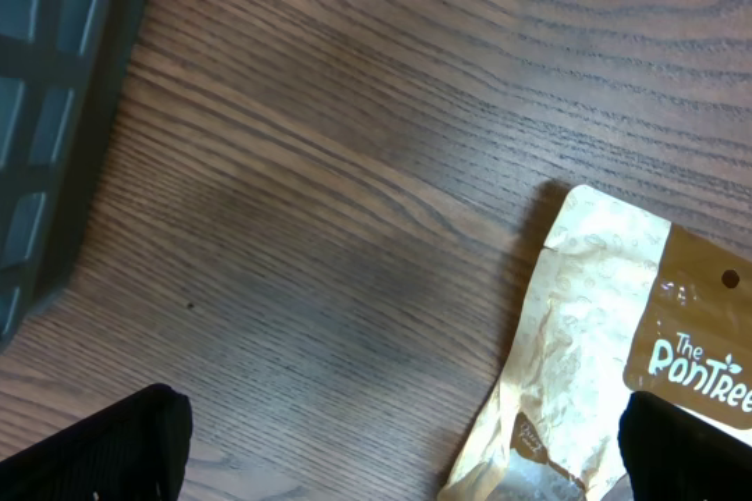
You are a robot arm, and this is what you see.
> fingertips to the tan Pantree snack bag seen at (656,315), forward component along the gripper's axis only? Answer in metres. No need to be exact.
0.07 metres
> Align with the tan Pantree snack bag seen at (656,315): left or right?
right
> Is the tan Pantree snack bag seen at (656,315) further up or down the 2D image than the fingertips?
up
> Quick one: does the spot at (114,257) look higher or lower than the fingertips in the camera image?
higher
